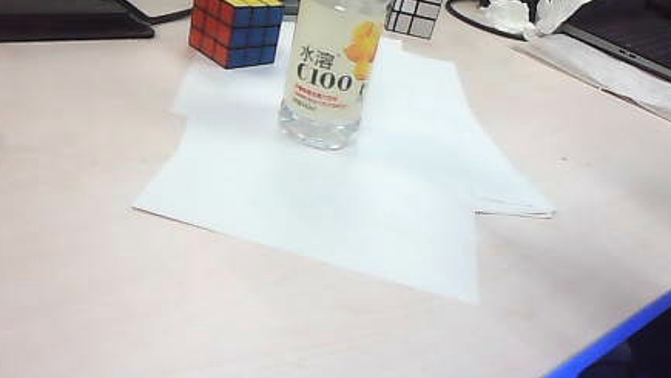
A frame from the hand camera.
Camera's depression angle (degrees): 30
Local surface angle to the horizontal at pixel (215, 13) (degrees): 90
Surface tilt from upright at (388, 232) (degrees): 90
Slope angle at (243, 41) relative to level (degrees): 89
